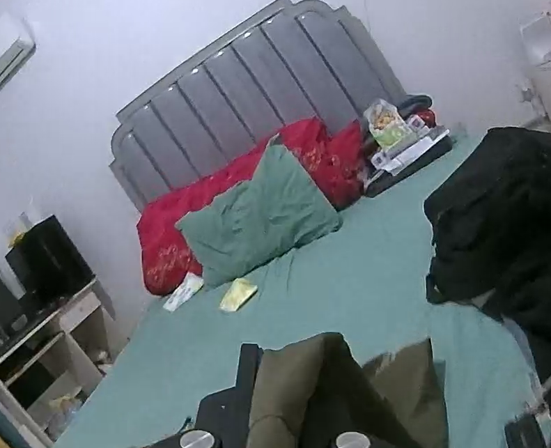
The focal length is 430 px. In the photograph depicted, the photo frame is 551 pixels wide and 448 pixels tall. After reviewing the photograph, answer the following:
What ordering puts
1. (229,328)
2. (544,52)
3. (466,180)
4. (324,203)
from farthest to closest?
(544,52) > (324,203) > (229,328) > (466,180)

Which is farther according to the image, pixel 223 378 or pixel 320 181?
pixel 320 181

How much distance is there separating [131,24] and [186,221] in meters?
1.108

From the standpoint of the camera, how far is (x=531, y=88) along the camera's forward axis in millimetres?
1863

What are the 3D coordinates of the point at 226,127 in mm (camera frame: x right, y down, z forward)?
(-237, -468, 2019)

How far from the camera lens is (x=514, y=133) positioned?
2.298ft

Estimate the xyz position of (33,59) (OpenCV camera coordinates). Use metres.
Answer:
(-1.357, -0.949, 2.019)

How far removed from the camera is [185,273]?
1.722 meters

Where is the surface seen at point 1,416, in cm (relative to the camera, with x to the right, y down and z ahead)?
(-121.4, 83.3, 146.6)

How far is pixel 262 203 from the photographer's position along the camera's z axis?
4.625 feet

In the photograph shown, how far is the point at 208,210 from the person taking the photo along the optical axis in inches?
63.48

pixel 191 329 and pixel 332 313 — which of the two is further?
pixel 191 329

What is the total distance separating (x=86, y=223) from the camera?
2.243 meters

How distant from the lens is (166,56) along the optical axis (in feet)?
6.449

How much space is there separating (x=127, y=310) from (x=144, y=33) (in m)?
1.548

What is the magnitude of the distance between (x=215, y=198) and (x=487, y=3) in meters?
1.655

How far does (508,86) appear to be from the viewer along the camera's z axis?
188.0 centimetres

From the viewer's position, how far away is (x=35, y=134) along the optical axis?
213.3 centimetres

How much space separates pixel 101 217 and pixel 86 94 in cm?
68.3

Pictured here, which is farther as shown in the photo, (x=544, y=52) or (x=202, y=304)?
(x=544, y=52)

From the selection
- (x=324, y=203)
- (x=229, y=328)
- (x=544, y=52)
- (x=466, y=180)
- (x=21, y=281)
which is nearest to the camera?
(x=466, y=180)

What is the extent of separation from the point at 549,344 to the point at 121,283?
2.288 metres

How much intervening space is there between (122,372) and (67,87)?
5.256 feet
